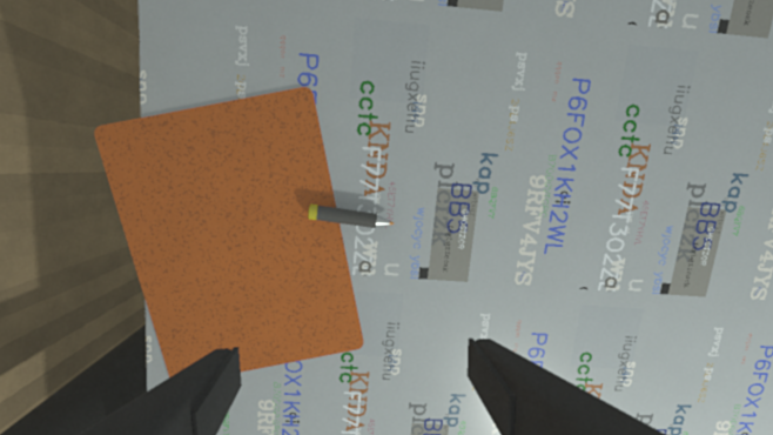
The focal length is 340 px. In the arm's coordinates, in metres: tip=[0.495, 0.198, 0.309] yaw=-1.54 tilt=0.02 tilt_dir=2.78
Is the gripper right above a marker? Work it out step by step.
Marker: at (347, 216)
Where the gripper would land: (353, 230)
Gap right in the image: about -0.006 m
Gap up in the image: about 0.017 m
Image right, in the arm's axes = (cos(yaw), sin(yaw)) = (cos(-1.54), sin(-1.54)) = (0.031, -1.000)
Image up, in the arm's axes = (-sin(yaw), cos(yaw)) = (1.000, 0.031)
Move = gap right * image right + gap up * image up = -0.006 * (0.031, -1.000) + 0.017 * (1.000, 0.031) = (0.017, 0.007) m
Target = tip + move = (0.495, 0.198) + (0.017, 0.007) = (0.512, 0.205) m
Distance to move = sqrt(0.017^2 + 0.007^2) = 0.018 m
Lined up (within 0.02 m)? 0.018 < 0.02, so yes
